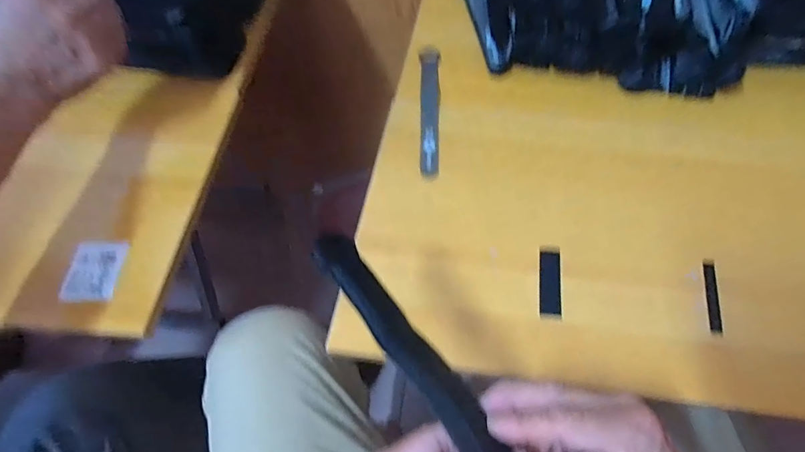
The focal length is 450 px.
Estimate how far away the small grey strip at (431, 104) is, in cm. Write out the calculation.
Opposite edges: (429, 47), (430, 178)
Real size ≈ 15.0 cm
Apparent size = √((430 - 429)² + (178 - 47)²) = 131 px
Distance from the camera = focal length × real size / apparent size = 450 × 15.0 / 131 = 51.5 cm
